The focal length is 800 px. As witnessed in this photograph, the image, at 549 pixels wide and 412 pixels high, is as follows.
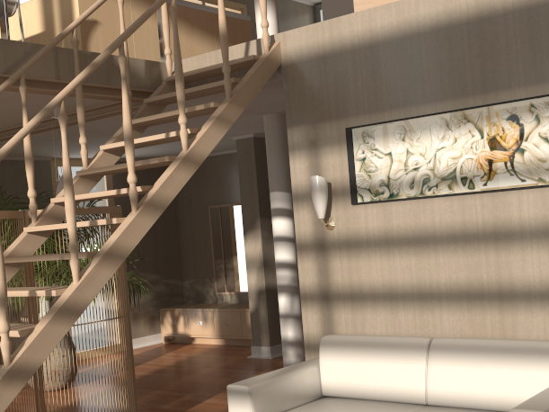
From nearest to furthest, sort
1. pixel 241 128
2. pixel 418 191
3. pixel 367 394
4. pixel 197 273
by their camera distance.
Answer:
pixel 367 394, pixel 418 191, pixel 241 128, pixel 197 273

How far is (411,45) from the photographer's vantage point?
4779mm

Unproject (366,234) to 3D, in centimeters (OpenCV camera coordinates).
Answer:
(58, 18, 501)

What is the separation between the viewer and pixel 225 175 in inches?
403

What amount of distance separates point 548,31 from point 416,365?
1.91 metres

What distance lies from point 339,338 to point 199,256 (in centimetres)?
609

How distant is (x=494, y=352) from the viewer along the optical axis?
403 cm

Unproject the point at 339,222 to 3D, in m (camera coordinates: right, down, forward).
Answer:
(0.42, 0.11, 5.14)

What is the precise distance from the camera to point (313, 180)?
5077mm

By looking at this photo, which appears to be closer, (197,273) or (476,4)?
(476,4)

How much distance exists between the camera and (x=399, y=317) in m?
4.88

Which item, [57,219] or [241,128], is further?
[241,128]

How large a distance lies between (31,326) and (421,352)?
2042 millimetres

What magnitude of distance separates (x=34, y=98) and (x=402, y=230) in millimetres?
2880

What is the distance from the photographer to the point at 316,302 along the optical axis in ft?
17.3

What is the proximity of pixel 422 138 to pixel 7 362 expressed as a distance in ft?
8.59

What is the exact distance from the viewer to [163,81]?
6.01 meters

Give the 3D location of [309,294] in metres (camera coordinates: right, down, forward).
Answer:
(0.23, 0.59, 5.31)

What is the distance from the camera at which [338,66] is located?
5110mm

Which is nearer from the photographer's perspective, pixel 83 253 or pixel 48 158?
pixel 83 253

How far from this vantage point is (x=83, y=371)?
863cm

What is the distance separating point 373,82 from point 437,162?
671 millimetres

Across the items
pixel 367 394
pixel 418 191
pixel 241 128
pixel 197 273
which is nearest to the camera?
pixel 367 394
